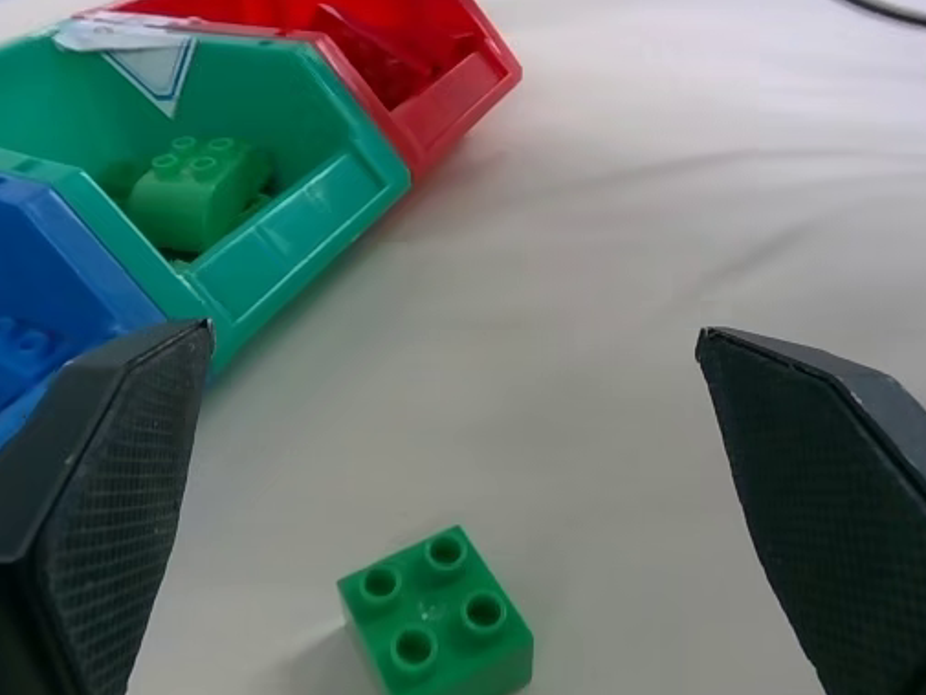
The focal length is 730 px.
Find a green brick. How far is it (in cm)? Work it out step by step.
Position in the image: (437, 622)
Endpoints: (373, 663), (509, 599)
Apparent size = sqrt((509 - 373)^2 + (663 - 599)^2) = 150 px
True size: about 3.0 cm
Distance = focal length * true size / apparent size = 730 * 3.0 / 150 = 14.6 cm
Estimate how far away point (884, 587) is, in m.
0.064
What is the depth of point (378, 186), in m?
0.276
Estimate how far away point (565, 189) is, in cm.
33.1
